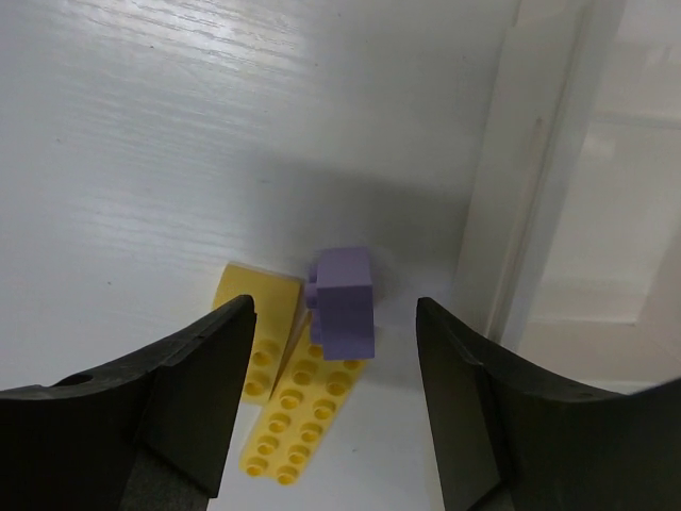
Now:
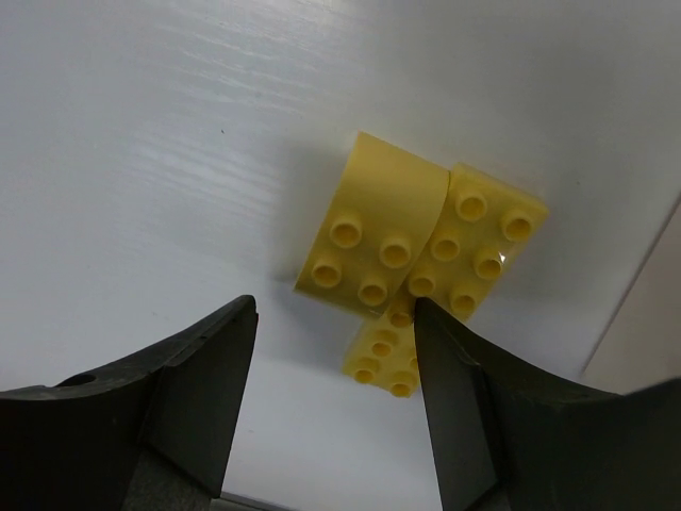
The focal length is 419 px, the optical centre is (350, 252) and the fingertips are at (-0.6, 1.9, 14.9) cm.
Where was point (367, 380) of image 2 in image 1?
[257, 474]
